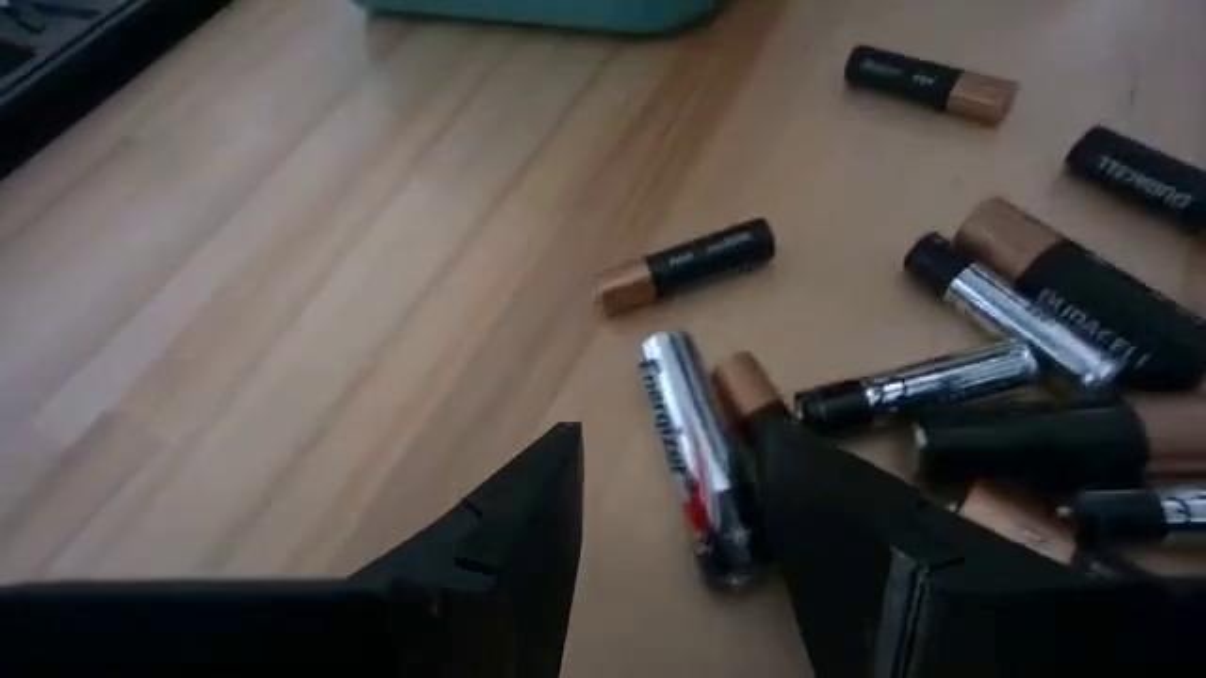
The longest measurement of the silver battery at (698, 445) is around 5cm.
